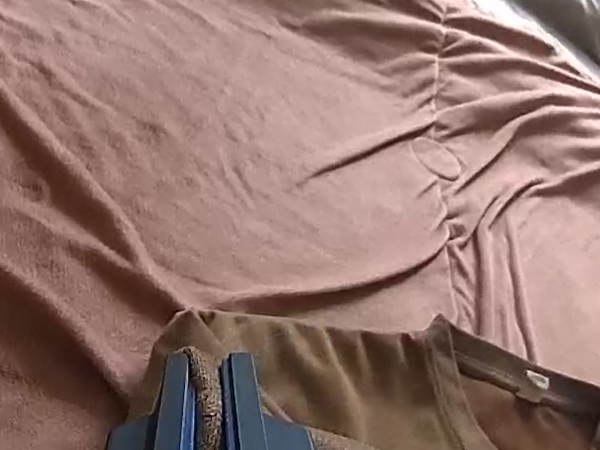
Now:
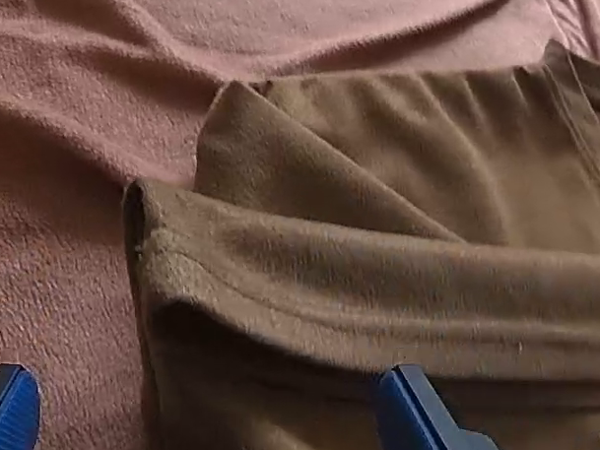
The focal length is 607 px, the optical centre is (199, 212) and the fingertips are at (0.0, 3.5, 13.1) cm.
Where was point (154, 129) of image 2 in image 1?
[121, 325]
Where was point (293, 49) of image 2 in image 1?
[235, 288]
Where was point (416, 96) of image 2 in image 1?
[318, 344]
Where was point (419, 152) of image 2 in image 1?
[310, 387]
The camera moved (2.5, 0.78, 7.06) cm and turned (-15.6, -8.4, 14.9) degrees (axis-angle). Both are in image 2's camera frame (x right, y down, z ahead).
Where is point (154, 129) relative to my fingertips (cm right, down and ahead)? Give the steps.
Match in image 1: (121, 325)
Lens distortion: small
Without the rotation = (121, 325) rotated by (15.6, 8.4, -14.9) degrees = (220, 164)
Disparity in x = 220 - 154 = 66 px
Pixels from centre = 220 - 199 = 21 px
Depth = (focal length * move right - pixels from centre * move ahead) / disparity = (607 * 2.5 - 21 * 7.06) / 66 = (1517.5 - 148.26) / 66 = 1369.24 / 66 = 20.7 cm
Right of the camera = (x - centre x) * depth / focal length = (154 - 199) * 20.7 / 607 = -1.5 cm
Down from the camera = (y - centre y) * depth / focal length = (129 - 212) * 20.7 / 607 = -2.8 cm
From the fingertips = (right, down, depth) - fingertips = (-1.5, -2.8, 20.7) - (0.0, 3.5, 13.1) = (-1.5, -6.3, 7.6) cm
Would closing now pinch that exact spot? no
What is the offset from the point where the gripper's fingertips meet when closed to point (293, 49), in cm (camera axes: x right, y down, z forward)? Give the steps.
Match in image 1: (235, 288)
Lens distortion: too large to triangulate
Depth ≈ 23.9 cm
Right of the camera ≈ 3.8 cm
Down from the camera ≈ -6.6 cm
From the fingertips = (right, down, depth) - fingertips = (3.8, -6.6, 23.9) - (0.0, 3.5, 13.1) = (3.8, -10.1, 10.8) cm
Would closing now pinch that exact spot? no
